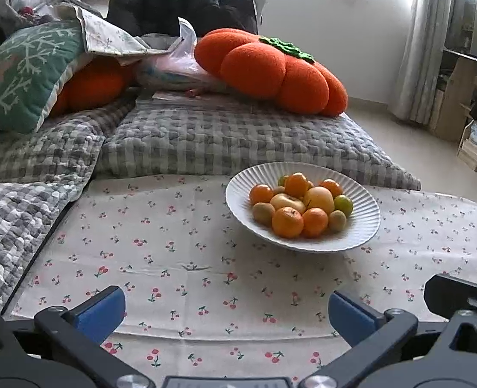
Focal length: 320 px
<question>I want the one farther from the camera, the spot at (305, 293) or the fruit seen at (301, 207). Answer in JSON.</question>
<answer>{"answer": "fruit seen at (301, 207)"}</answer>
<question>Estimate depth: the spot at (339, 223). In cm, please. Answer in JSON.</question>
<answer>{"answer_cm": 39.3}</answer>
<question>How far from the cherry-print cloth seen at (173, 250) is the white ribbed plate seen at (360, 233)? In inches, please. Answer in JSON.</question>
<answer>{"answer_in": 9.2}</answer>
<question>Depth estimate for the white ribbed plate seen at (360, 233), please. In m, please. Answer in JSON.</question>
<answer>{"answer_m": 0.375}</answer>
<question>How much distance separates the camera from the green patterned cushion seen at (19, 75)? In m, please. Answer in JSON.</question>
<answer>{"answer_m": 0.465}</answer>
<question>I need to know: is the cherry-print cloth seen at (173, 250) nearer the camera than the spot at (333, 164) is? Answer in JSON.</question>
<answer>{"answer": true}</answer>
